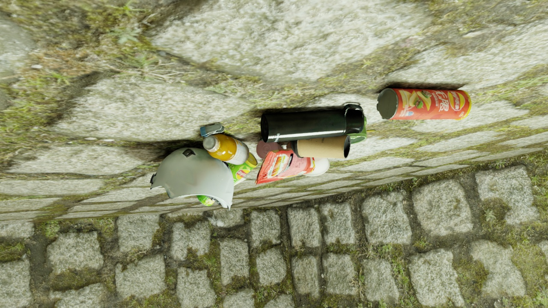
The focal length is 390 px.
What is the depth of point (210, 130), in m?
0.923
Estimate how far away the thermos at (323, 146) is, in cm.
101.0
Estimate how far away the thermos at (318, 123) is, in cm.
92.5
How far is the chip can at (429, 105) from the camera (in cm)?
88.2
